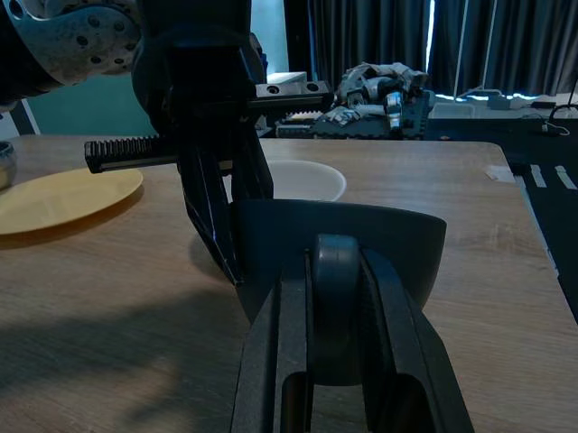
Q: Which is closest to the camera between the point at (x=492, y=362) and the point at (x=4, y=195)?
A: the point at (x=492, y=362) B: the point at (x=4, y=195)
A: A
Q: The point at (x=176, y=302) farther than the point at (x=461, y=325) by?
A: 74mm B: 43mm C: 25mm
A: B
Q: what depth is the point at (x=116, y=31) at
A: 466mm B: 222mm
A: B
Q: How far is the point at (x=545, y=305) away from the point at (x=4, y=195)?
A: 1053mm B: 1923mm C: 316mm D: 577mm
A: D
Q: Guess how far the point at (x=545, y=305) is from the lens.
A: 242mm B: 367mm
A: A
